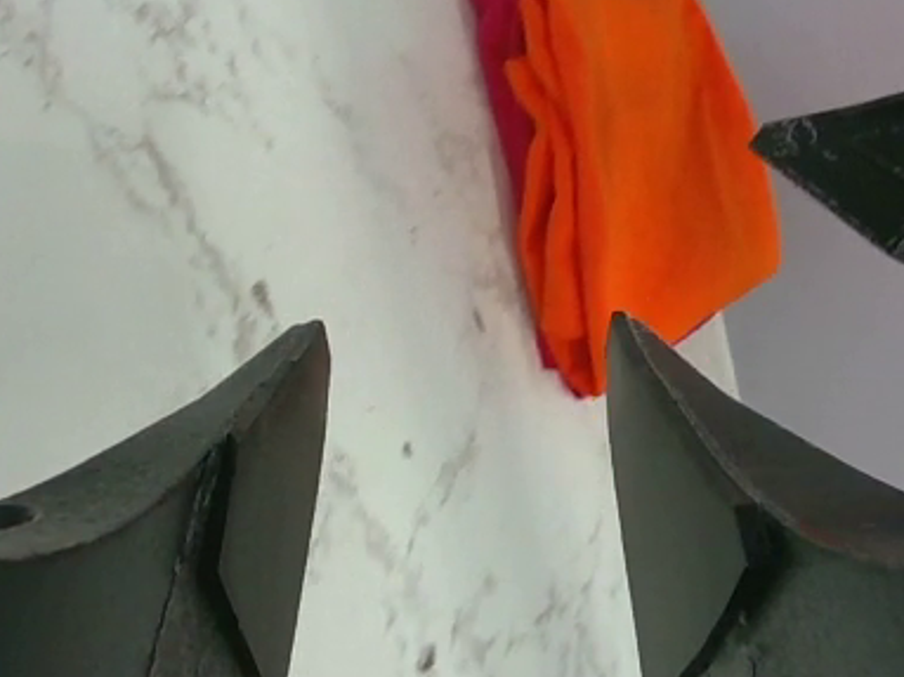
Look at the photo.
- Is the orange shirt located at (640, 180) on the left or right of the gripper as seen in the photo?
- right
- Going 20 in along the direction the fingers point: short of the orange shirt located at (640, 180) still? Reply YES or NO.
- NO
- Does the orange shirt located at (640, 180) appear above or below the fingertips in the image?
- above
